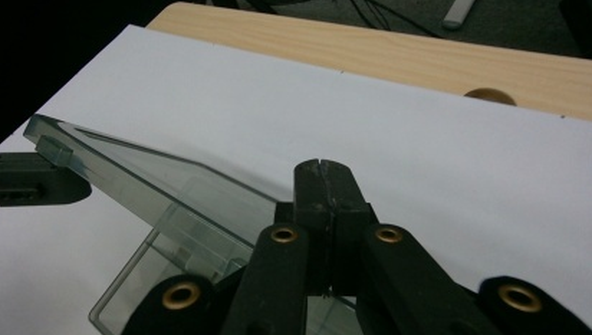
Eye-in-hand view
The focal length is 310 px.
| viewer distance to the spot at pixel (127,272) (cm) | 24.0 |
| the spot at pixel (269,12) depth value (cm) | 140.7 |
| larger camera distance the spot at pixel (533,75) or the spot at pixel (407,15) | spot at pixel (407,15) |
